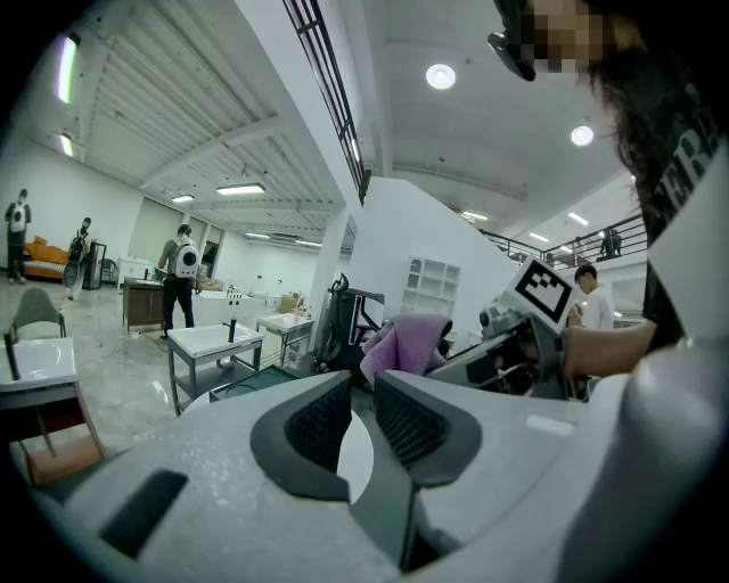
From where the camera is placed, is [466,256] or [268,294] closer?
[466,256]

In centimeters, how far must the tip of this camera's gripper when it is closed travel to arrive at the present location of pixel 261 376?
52.1

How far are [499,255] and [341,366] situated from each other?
359.6 centimetres

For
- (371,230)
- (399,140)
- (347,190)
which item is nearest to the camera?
(347,190)

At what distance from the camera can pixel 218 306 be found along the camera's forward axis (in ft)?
9.486

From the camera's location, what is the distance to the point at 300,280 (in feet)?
16.964

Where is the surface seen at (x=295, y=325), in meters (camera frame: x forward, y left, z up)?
(1.992, 0.850, -0.431)

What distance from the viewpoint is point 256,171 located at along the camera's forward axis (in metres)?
2.245

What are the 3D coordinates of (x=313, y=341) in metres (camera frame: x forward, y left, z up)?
(2.430, 0.762, -0.757)

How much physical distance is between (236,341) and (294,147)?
2.278 metres

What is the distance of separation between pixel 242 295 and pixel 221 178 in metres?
2.698

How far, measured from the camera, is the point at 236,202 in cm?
352.9

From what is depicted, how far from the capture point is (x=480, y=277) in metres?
2.963

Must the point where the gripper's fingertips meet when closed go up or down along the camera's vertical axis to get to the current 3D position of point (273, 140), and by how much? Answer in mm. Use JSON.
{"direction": "up", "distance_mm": 1914}

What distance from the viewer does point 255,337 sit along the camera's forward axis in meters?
1.300

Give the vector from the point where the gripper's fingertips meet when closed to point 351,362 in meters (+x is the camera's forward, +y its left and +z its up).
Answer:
(1.269, 0.127, -0.559)

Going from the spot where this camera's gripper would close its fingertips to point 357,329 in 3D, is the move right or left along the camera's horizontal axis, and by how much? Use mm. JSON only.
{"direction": "left", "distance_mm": 106}

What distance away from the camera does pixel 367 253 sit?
3.324 m

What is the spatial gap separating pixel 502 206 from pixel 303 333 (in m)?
7.459

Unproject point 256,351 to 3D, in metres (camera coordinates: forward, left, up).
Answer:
(1.349, 0.971, -0.552)

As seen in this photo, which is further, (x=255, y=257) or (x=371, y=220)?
(x=255, y=257)

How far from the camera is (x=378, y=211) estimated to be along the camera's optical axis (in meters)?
3.405

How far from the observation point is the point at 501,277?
2.924 m

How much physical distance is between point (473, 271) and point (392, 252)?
1609mm

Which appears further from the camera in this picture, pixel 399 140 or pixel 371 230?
pixel 399 140

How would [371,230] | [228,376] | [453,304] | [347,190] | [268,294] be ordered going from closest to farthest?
[228,376], [347,190], [453,304], [371,230], [268,294]

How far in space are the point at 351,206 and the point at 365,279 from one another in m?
1.347
